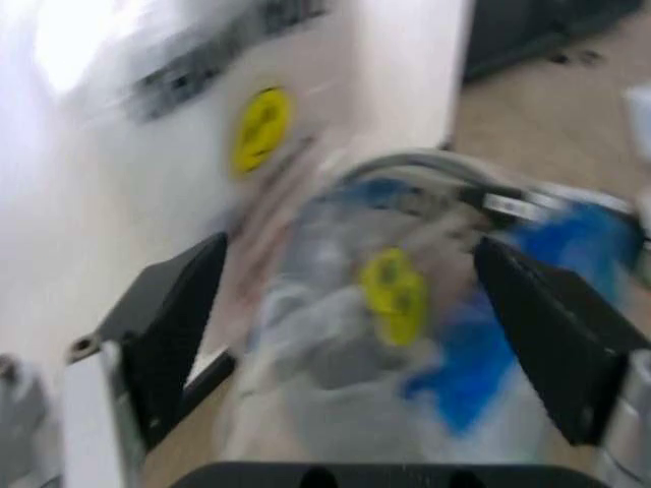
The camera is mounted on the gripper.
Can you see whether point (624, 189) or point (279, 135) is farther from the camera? point (624, 189)
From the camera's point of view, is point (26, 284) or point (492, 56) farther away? point (492, 56)
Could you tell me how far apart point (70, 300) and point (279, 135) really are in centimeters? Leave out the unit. 28.8
